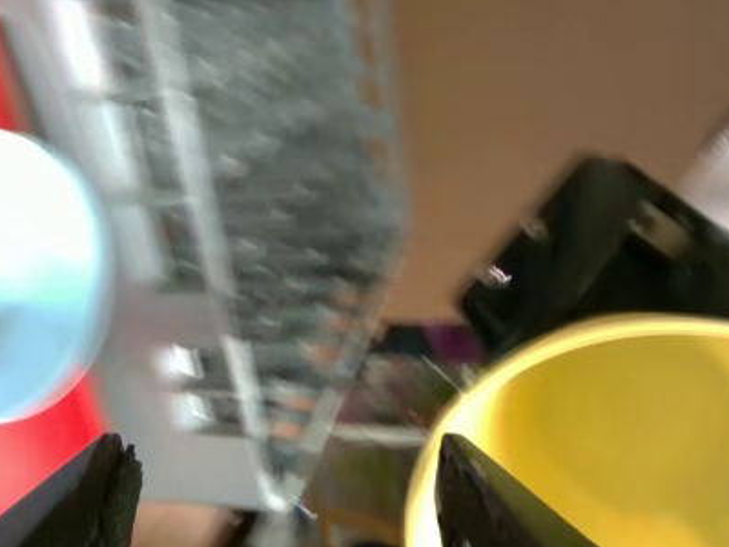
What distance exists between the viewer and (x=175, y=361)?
323mm

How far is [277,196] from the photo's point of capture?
50.5 centimetres

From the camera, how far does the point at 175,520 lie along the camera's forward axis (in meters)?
0.427

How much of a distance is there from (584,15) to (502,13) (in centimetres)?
8.5

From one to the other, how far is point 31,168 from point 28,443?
0.146 meters

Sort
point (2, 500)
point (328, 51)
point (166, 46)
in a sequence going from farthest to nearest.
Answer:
point (328, 51) → point (2, 500) → point (166, 46)

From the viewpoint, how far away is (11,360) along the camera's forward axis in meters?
0.265

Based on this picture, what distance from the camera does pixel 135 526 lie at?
38.1cm

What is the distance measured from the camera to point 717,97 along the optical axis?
0.665 m

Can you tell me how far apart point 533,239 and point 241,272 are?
31.8cm

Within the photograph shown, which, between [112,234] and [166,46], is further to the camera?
[112,234]

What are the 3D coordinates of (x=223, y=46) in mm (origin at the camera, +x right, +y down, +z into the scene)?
(-111, -178, 448)

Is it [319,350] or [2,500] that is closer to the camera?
[2,500]

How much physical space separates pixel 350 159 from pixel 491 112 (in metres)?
0.188

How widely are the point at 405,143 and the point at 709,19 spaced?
0.333 m

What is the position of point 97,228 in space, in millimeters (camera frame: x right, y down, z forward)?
(-137, -23, 289)

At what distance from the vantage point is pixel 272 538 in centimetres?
51.5

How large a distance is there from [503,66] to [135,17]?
53.6 centimetres

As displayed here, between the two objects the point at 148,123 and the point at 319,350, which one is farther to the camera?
the point at 319,350

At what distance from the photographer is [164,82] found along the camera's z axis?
24.8 centimetres

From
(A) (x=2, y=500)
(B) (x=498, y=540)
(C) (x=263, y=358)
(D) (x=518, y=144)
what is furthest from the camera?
(D) (x=518, y=144)

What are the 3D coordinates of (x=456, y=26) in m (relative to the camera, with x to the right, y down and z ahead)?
(0.103, -0.284, 0.688)

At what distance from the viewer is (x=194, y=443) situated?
1.126 ft
